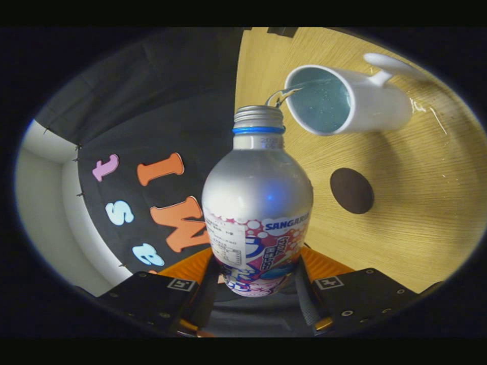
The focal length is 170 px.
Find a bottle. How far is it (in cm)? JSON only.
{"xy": [258, 190], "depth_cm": 7.4}
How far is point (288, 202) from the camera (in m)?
0.077
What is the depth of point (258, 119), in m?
0.080
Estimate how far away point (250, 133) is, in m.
0.082
